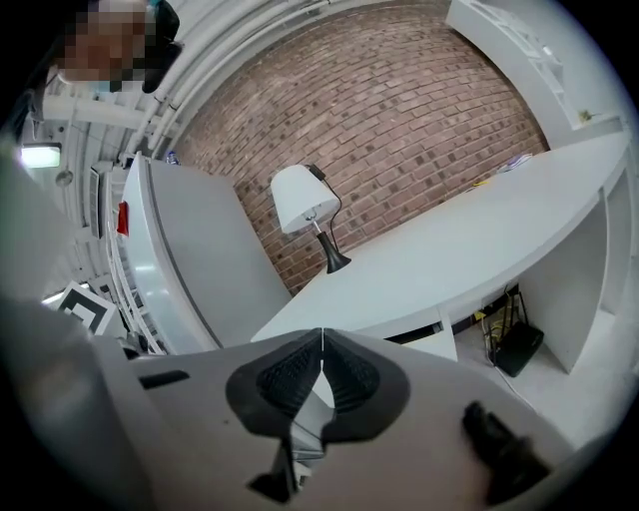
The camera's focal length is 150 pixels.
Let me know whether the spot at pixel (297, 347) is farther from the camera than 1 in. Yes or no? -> Yes
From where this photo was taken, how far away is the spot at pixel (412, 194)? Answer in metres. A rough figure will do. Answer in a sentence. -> Measured from the camera, the spot at pixel (412, 194) is 0.66 m away.
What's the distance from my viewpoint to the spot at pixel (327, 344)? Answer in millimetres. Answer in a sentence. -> The spot at pixel (327, 344) appears at a camera distance of 97 mm.
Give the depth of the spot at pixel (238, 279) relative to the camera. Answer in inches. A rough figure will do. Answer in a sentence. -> The range from the camera to the spot at pixel (238, 279) is 24 in.
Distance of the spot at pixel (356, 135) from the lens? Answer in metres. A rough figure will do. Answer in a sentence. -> From the viewpoint of this photo, the spot at pixel (356, 135) is 0.67 m away.
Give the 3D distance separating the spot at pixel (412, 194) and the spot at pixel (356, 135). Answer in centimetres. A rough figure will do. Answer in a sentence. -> Taking depth into account, the spot at pixel (412, 194) and the spot at pixel (356, 135) are 43 cm apart.
